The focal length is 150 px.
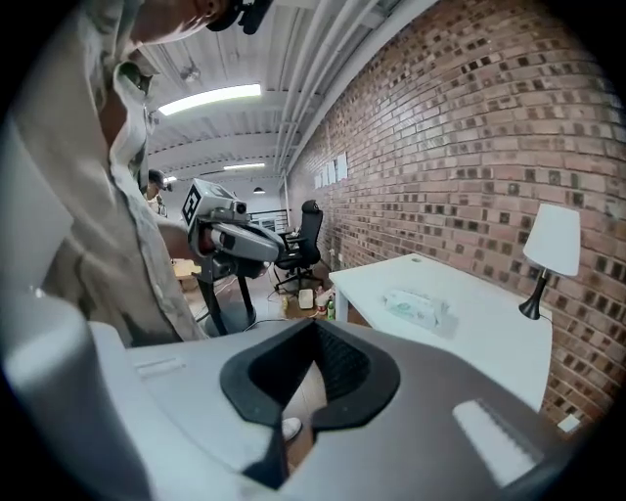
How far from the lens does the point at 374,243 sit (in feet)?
4.015

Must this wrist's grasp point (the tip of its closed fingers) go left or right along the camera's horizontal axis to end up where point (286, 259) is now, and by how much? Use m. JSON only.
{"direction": "left", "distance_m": 0.347}

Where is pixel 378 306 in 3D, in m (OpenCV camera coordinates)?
(0.199, 0.194, 0.434)

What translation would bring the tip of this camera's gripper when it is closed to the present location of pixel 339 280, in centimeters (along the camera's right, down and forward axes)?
(10.9, 9.1, 50.8)

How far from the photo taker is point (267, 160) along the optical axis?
4.225 metres

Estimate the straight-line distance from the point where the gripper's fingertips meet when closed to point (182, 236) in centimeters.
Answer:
27.0

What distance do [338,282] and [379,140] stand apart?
1085 mm

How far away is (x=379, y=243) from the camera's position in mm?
1160

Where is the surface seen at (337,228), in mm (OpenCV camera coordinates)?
(284, -238, 1888)

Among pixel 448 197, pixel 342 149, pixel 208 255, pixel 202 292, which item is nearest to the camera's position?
pixel 208 255

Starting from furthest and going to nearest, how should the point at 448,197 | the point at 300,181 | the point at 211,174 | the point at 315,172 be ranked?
the point at 211,174 → the point at 300,181 → the point at 315,172 → the point at 448,197

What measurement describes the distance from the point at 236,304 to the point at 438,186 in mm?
2119

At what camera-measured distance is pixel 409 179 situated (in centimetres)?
77.6

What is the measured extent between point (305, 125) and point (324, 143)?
1.206m

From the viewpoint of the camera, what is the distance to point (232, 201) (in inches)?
8.39

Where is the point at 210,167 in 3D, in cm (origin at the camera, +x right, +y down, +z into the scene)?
(-344.9, -258.5, 386.1)

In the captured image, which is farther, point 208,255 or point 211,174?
point 211,174

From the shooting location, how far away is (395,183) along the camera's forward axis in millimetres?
889

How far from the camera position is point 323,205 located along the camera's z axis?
2.291 metres

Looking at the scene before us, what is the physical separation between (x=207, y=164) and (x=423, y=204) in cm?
572.1

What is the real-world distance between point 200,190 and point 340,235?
172.4cm

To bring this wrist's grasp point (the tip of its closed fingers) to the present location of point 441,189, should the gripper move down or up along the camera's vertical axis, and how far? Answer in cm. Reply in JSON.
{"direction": "up", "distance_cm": 34.9}

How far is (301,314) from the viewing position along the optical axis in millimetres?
1423

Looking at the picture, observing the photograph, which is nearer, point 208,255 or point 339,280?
point 208,255

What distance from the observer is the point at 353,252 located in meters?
1.584

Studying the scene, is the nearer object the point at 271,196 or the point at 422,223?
the point at 422,223

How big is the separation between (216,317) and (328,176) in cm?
208.7
